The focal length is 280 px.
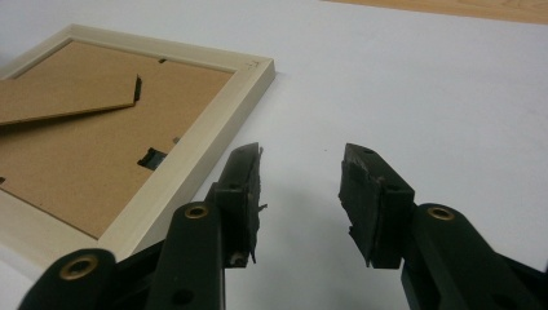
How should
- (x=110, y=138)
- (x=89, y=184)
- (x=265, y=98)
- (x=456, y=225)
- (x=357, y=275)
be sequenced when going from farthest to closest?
(x=265, y=98) → (x=110, y=138) → (x=89, y=184) → (x=357, y=275) → (x=456, y=225)

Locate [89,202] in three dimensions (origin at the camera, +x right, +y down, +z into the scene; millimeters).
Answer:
(-109, 28, 166)

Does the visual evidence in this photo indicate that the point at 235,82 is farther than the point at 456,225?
Yes

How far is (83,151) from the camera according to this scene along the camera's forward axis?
192mm

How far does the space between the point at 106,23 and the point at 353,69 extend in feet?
1.026

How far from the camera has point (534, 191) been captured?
0.520 feet

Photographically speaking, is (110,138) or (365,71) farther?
(365,71)

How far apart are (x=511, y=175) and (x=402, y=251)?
0.473ft

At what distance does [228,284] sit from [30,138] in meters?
0.184

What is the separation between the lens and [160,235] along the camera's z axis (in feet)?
0.514

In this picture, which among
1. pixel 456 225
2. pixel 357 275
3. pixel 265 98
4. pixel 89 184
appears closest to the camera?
pixel 456 225

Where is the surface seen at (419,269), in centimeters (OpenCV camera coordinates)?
(3.4, 2.7, 6.5)

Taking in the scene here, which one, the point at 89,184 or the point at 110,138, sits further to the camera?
the point at 110,138

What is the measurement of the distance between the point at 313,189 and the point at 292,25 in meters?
0.205

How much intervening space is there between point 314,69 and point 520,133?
0.155 meters

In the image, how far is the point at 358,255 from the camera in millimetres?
147

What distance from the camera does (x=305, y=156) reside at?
189 millimetres

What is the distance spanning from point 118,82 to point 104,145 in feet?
0.212

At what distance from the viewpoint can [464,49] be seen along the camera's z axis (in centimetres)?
24.5

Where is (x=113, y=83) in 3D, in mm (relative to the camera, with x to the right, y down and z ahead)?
(-130, -59, 228)

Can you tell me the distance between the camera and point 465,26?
0.267 meters

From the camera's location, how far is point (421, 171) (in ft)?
0.570

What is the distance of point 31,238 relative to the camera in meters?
0.151
